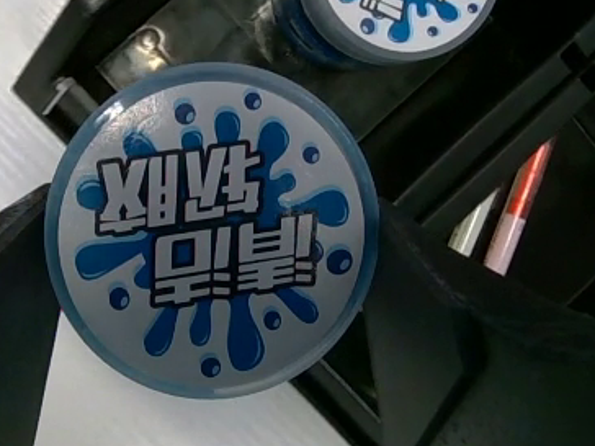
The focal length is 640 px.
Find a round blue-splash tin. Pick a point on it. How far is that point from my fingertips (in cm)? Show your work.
Where the fingertips would meet: pixel (214, 206), depth ~ 14.9 cm
Round blue-splash tin: pixel (213, 223), depth ~ 12.0 cm
Ahead = object depth - fingertip depth = 12.0 - 14.9 = -2.9 cm
Right of the fingertips ~ 0.1 cm
Down from the fingertips ~ 0.0 cm
Straight-line distance = sqrt(ahead**2 + right**2 + down**2) = sqrt((-2.9)**2 + 0.1**2 + 0.0**2) = 2.9 cm
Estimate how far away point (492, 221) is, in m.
0.282
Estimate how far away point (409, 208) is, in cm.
19.8
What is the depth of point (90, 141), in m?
0.117
